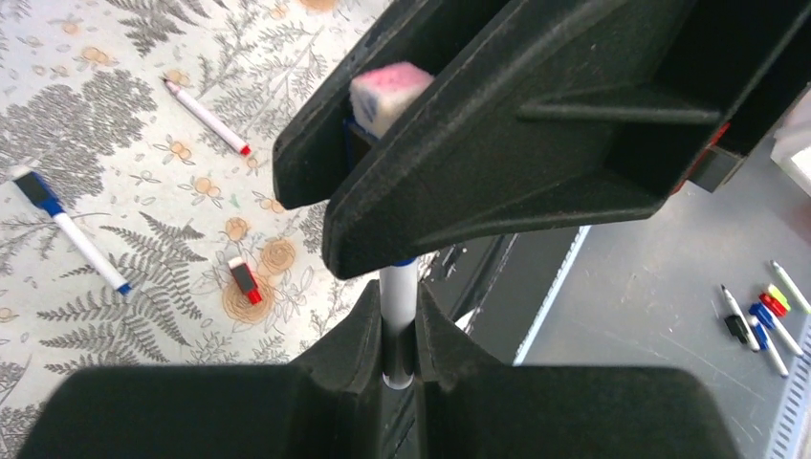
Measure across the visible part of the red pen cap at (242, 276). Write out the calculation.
Actual span ≈ 4.0 cm
Edges: (233, 259), (258, 303)
Span in the image = √((258 - 233)² + (303 - 259)²) = 51 px
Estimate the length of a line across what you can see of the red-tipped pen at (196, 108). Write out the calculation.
Actual span ≈ 8.7 cm
Edges: (166, 83), (249, 154)
Span in the image = √((249 - 166)² + (154 - 83)²) = 109 px
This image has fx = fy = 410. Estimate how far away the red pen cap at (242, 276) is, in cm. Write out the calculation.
Distance from the camera = focal length × actual span / span in the image = 410 × 4.0 / 51 = 32.2 cm
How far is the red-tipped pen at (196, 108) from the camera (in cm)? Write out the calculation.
Distance from the camera = focal length × actual span / span in the image = 410 × 8.7 / 109 = 32.7 cm
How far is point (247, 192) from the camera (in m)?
0.342
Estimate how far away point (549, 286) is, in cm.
41.5
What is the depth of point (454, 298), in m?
0.385
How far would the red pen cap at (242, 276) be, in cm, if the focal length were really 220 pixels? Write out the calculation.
Distance from the camera = focal length × actual span / span in the image = 220 × 4.0 / 51 = 17.3 cm
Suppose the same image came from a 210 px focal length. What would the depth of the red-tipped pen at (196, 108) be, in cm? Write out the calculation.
Distance from the camera = focal length × actual span / span in the image = 210 × 8.7 / 109 = 16.8 cm
